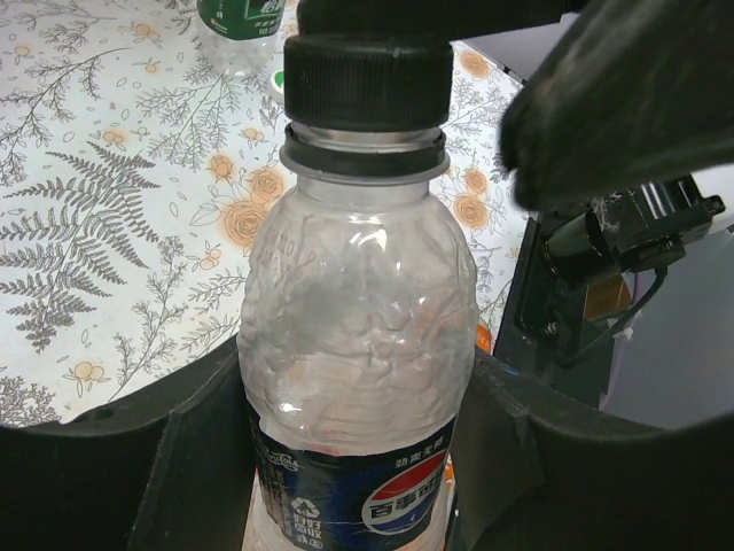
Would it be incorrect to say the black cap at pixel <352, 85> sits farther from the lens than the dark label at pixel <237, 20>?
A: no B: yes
B
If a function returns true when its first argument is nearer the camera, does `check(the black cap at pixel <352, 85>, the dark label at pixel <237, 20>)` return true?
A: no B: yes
B
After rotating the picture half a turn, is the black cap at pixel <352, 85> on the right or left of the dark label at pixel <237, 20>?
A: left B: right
A
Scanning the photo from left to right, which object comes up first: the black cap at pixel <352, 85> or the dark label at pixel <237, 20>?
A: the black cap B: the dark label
B
